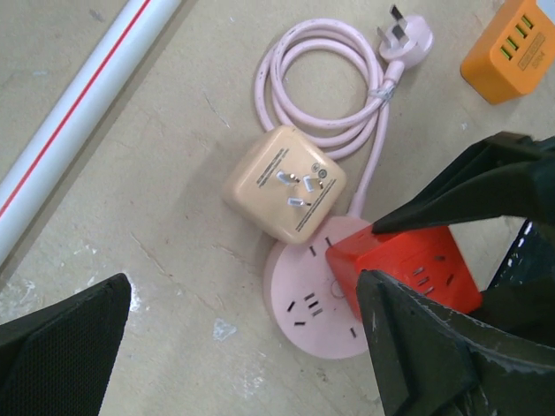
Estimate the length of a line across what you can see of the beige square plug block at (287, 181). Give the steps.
Physical span ≈ 5.7 cm
Edges: (256, 224), (315, 145)
Apparent span = √((315 - 256)² + (224 - 145)²) = 99 px
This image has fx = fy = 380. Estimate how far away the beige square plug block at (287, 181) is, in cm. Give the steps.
Distance from the camera = focal length × physical span / apparent span = 380 × 5.7 / 99 = 21.9 cm
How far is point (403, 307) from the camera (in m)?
0.115
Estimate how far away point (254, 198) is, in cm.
21.0
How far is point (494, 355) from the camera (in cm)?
7.3
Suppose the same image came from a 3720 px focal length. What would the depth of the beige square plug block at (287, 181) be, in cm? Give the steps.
Distance from the camera = focal length × physical span / apparent span = 3720 × 5.7 / 99 = 214.2 cm
